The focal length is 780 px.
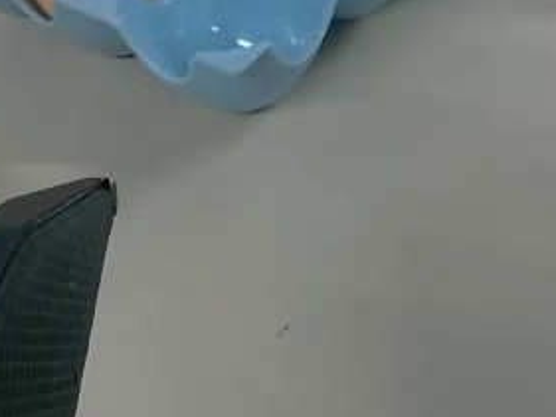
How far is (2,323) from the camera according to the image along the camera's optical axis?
70 millimetres

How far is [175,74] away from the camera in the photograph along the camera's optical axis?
20.1 cm

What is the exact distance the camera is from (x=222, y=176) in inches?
7.73

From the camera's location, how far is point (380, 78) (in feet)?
0.721

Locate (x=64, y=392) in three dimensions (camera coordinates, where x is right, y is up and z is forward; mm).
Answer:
(-23, -20, 87)

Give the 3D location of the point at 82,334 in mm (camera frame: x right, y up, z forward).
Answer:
(-23, -15, 94)

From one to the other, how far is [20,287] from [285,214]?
11.2 cm

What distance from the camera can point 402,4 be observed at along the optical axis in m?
0.246

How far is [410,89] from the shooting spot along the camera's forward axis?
214 mm

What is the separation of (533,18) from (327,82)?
0.069 meters

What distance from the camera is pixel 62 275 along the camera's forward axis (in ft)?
0.280

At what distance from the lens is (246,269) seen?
6.69 inches

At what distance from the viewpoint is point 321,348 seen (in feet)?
0.497

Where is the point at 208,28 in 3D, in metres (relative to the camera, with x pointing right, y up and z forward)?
(-0.018, 0.047, 0.204)

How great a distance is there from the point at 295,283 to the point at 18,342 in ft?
0.315
